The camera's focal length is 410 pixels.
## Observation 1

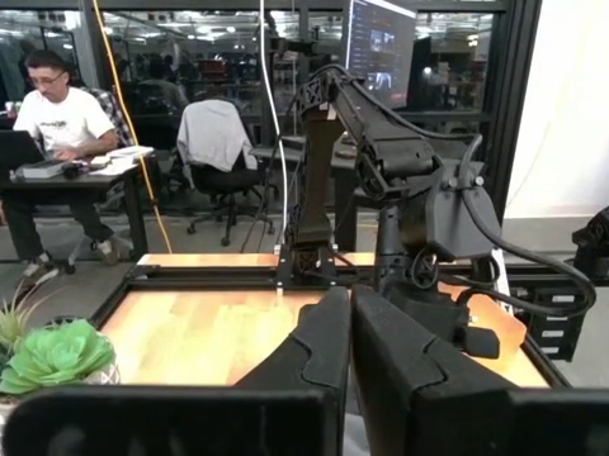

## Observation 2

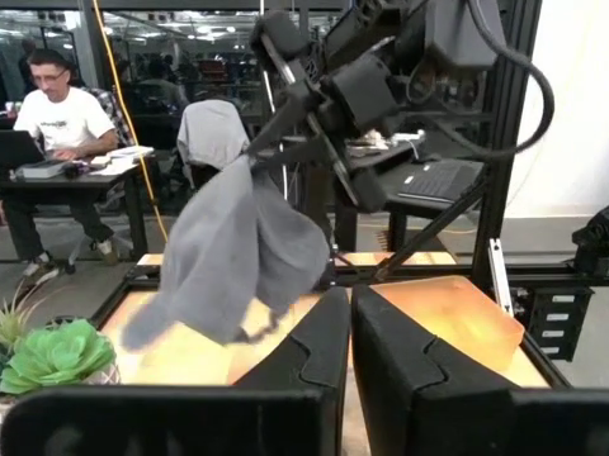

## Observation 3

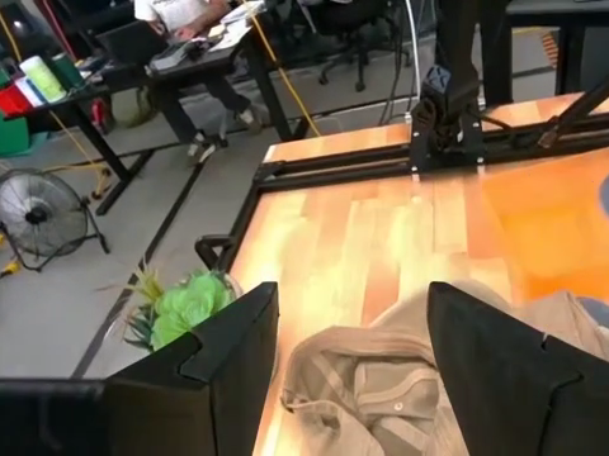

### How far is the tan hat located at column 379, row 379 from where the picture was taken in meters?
0.44

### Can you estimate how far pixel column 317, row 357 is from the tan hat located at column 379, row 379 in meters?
0.08

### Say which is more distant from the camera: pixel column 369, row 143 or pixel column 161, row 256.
pixel column 161, row 256

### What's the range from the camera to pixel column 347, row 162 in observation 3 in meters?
0.82

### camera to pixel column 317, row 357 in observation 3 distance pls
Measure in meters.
0.48

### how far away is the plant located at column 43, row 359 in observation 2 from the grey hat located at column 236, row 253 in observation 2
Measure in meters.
0.25

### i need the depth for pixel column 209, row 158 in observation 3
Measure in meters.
2.97

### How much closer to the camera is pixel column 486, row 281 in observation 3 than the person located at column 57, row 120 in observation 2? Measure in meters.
1.92

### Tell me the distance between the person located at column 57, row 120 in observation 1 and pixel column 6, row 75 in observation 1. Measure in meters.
1.71

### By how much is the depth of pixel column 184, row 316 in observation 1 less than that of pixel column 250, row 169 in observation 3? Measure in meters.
1.90

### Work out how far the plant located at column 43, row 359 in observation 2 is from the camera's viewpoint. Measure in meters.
0.42

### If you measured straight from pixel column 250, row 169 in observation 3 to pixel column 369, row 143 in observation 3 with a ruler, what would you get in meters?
1.90

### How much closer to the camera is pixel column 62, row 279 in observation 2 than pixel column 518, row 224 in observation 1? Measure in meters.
0.97

